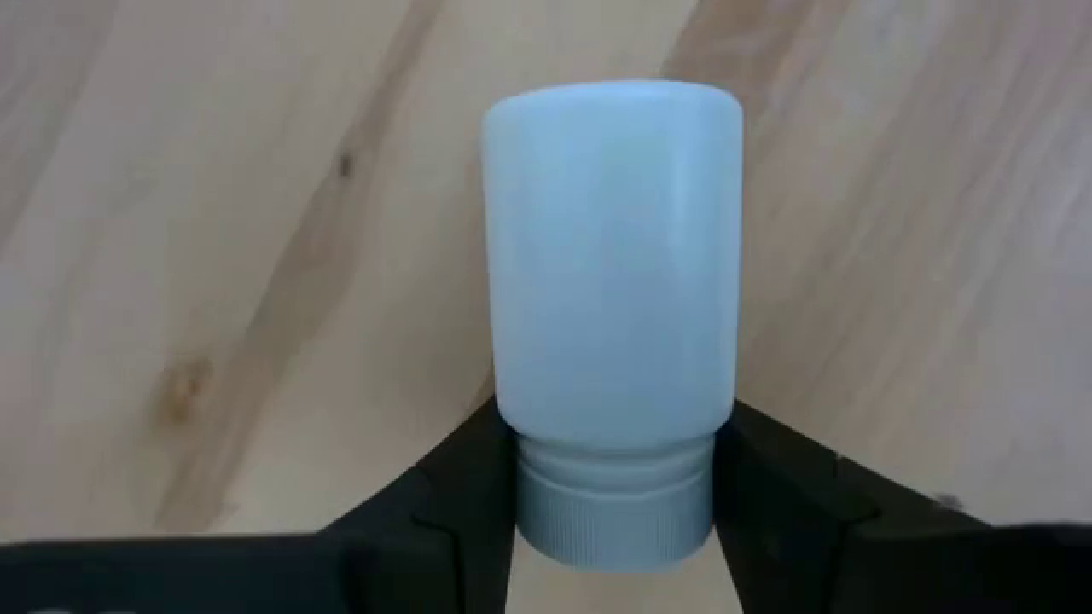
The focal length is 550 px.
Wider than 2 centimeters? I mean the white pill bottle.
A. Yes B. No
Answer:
A
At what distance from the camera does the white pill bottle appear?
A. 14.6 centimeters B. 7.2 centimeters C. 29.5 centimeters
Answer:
B
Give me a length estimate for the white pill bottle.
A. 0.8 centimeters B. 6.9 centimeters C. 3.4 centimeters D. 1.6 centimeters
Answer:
B
